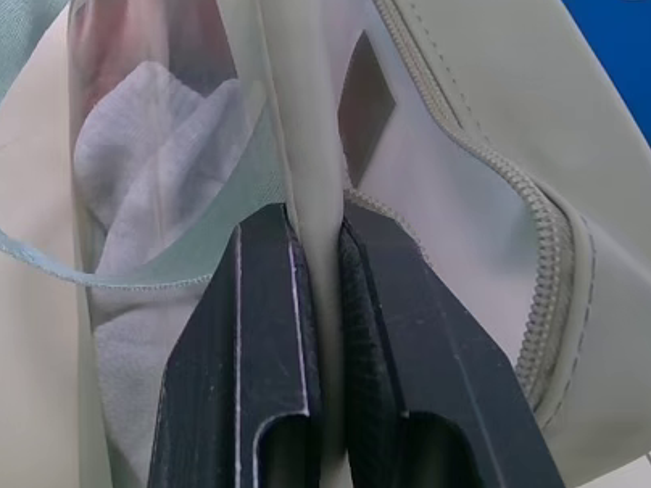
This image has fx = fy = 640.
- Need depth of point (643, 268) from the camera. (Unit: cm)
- 9.5 centimetres, roughly.
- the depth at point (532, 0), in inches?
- Point (532, 0) sits about 4.6 inches away.
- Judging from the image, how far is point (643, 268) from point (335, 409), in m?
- They're about 0.050 metres apart.
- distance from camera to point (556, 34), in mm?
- Close to 113 millimetres.
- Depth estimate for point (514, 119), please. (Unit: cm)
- About 10.7 centimetres from the camera.
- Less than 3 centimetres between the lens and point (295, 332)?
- No
